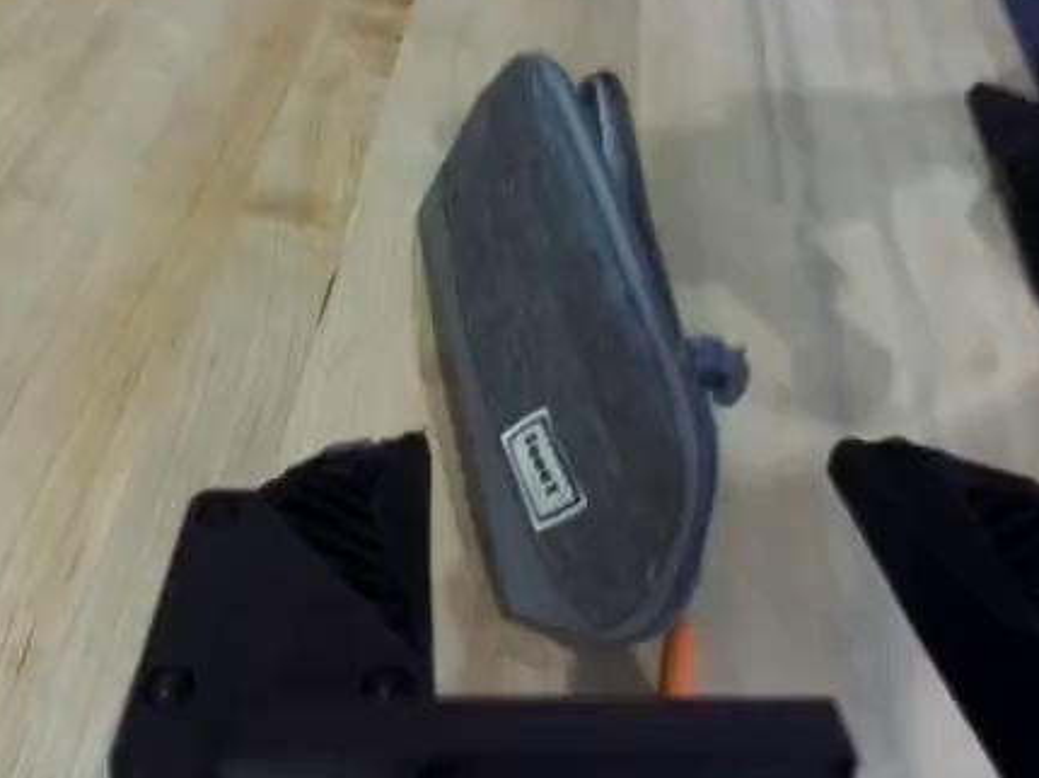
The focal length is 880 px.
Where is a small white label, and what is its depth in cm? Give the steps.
Pixel: (535, 455)
Edge pixels: (520, 421), (562, 519)
Apparent size = √((562 - 520)² + (519 - 421)²) = 107 px
Physical size ≈ 3.6 cm
Distance = focal length · physical size / apparent size = 880 · 3.6 / 107 = 29.6 cm
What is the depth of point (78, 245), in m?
0.348
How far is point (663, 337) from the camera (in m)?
0.269
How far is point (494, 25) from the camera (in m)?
0.506
